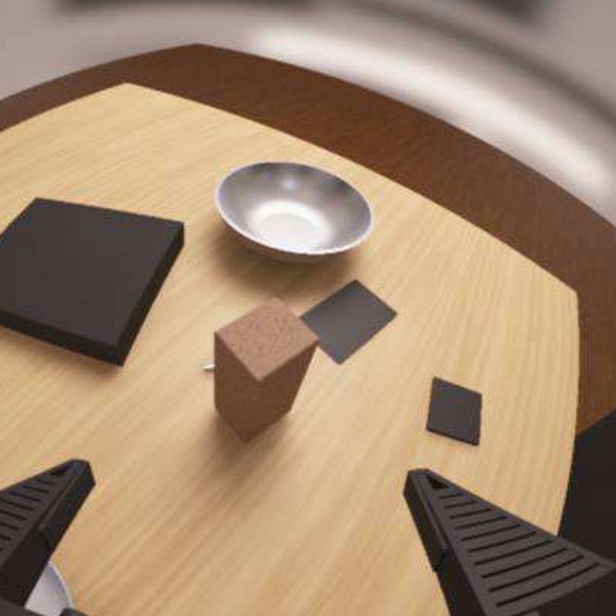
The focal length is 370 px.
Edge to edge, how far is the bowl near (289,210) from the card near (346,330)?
Approximately 3 centimeters.
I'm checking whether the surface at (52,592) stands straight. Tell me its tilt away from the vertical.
Approximately 90 deg.
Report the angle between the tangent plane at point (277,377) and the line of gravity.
Approximately 1 deg.
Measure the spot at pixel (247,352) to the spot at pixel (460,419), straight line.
Approximately 19 centimeters.
